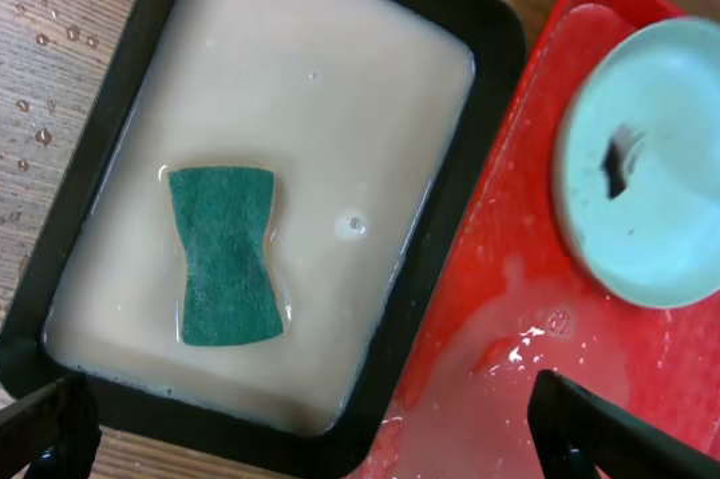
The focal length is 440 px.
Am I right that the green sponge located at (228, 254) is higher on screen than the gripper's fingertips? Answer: yes
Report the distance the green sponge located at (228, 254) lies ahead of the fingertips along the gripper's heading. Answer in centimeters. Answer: 13.3 centimeters
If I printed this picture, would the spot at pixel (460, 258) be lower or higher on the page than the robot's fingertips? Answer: higher
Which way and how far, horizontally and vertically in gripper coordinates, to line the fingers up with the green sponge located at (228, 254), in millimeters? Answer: left: 45 millimeters / down: 35 millimeters
